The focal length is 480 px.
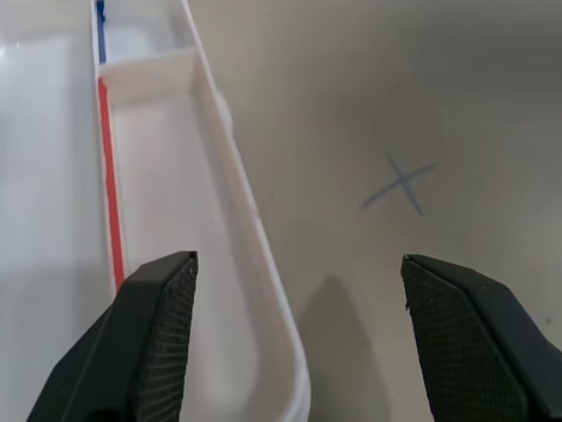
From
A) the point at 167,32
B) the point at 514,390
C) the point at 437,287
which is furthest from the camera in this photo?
the point at 167,32

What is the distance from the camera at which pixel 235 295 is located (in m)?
0.128

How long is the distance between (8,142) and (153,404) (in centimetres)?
14.2

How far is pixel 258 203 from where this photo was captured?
0.147 meters

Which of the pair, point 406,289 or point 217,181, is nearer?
point 406,289

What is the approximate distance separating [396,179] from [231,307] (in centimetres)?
6.7

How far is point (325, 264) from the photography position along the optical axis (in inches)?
5.16

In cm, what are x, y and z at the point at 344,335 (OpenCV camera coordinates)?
(1.6, 3.1, 11.6)

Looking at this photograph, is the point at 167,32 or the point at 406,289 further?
the point at 167,32

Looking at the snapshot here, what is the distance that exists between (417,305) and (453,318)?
0.016m

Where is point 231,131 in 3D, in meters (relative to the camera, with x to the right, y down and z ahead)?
(-0.017, -0.028, 0.167)

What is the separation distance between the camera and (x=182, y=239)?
5.52 inches

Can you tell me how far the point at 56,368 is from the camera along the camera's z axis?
63mm

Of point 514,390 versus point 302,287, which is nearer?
point 514,390

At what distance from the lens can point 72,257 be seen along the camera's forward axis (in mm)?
141

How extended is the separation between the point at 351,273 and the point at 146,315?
0.072 metres

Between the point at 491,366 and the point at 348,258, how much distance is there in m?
0.069

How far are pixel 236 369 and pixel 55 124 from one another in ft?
0.393

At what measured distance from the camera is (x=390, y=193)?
5.87 inches

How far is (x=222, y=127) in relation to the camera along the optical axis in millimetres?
160

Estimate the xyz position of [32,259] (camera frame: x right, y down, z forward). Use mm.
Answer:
(-75, 15, 140)

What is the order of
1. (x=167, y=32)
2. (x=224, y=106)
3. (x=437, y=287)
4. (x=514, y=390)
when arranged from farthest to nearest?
1. (x=167, y=32)
2. (x=224, y=106)
3. (x=437, y=287)
4. (x=514, y=390)

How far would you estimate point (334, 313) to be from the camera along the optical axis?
120 mm
